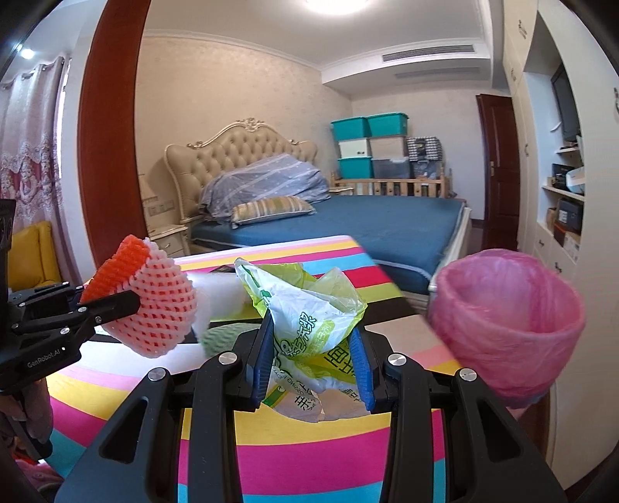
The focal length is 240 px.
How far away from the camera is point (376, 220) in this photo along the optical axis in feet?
4.256

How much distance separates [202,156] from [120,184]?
1.489 meters

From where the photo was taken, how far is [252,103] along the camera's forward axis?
7.749 feet

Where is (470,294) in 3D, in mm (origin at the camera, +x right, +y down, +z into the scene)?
(272, 66, 341)

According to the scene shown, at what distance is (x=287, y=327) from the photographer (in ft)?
0.356

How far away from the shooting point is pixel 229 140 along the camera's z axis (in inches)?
85.14

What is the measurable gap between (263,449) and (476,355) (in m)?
0.218

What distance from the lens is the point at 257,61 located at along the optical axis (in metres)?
2.260

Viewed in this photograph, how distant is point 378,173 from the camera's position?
3277 mm

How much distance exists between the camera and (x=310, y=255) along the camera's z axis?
0.492m

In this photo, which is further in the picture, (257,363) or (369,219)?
(369,219)

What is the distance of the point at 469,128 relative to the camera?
2.781 meters

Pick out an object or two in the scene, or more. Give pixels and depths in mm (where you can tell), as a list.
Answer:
- pink-lined bin [506,321]
- crumpled green plastic bag [305,321]: 105 mm

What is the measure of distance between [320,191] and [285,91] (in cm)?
168.2

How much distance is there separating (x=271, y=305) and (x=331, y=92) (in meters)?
4.430

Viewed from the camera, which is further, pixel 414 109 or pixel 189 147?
pixel 414 109

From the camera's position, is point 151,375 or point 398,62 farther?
point 398,62

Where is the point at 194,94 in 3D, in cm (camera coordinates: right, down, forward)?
(-120.1, -164.5, 180.3)
